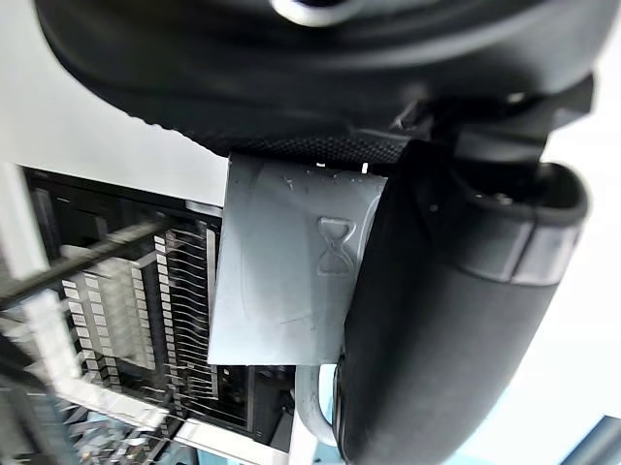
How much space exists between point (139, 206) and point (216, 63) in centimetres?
56.0

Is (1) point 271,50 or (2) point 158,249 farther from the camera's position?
(2) point 158,249

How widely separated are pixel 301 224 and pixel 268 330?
0.033 metres

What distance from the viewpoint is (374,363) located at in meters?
0.062

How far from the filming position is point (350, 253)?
3.23 inches

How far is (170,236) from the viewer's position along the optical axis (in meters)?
0.509

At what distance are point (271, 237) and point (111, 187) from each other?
1.845 feet

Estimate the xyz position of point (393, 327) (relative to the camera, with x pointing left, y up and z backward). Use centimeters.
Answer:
(-1.3, -1.6, -5.6)

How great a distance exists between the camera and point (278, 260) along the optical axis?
8.1 cm

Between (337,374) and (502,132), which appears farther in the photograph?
(337,374)

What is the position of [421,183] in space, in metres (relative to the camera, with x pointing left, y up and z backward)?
(-0.017, 0.011, -0.051)

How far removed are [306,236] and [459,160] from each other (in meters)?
0.044

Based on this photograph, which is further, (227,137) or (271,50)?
(227,137)

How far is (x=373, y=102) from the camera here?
0.156 ft

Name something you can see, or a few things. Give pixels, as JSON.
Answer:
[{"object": "wire rack", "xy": [126, 299]}]

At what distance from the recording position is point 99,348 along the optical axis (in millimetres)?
710

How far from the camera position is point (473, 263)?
44mm

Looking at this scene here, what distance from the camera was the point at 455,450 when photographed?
0.206 ft
